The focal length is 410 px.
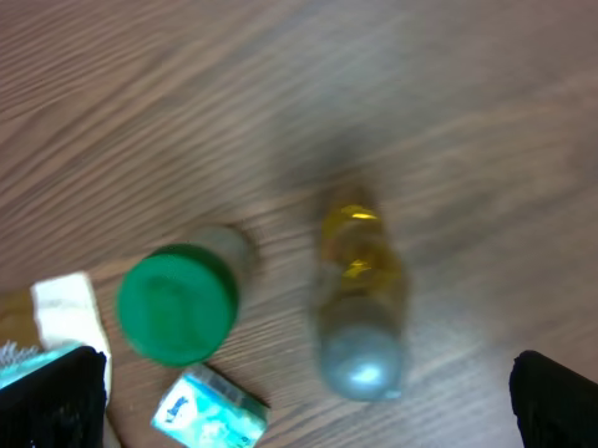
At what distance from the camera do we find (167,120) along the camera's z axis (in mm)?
289

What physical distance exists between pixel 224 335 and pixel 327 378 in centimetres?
10.2

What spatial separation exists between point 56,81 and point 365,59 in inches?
8.57

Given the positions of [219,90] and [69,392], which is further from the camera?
[219,90]

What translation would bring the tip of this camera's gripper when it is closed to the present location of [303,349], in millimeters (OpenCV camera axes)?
(-1, 62, 217)

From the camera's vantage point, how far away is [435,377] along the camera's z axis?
0.305 m

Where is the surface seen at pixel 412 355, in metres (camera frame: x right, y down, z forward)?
(0.087, 0.100, 0.304)

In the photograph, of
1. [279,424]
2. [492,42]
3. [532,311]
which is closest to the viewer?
[492,42]

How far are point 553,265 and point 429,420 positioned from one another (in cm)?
15.2

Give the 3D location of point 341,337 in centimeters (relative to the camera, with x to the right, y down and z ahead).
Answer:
(1.4, 3.7, 13.2)

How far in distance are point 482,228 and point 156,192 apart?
0.776ft

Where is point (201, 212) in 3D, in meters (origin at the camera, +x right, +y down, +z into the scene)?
(-0.071, -0.009, 0.299)

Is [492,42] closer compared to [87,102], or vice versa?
[492,42]

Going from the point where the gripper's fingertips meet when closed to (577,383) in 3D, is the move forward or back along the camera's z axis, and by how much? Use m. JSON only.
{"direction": "back", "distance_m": 0.023}

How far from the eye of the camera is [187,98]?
285 millimetres

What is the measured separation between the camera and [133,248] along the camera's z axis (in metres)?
0.310

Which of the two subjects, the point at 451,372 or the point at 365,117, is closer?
the point at 365,117

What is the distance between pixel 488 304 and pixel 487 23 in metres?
0.194

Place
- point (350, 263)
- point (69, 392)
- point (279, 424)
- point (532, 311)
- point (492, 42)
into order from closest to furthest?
point (69, 392) → point (350, 263) → point (492, 42) → point (532, 311) → point (279, 424)

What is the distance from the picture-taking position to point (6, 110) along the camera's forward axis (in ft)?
0.983

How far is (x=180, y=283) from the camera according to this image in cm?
22.0

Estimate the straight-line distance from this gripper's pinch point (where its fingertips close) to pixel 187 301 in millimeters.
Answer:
142

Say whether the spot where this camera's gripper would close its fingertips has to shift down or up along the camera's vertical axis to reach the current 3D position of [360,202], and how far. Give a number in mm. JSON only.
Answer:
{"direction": "up", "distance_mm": 50}

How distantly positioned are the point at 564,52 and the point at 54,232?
38.3 cm

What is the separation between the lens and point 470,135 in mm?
269

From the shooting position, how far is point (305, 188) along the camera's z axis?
288 millimetres

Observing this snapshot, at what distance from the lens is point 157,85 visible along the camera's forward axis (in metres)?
0.285
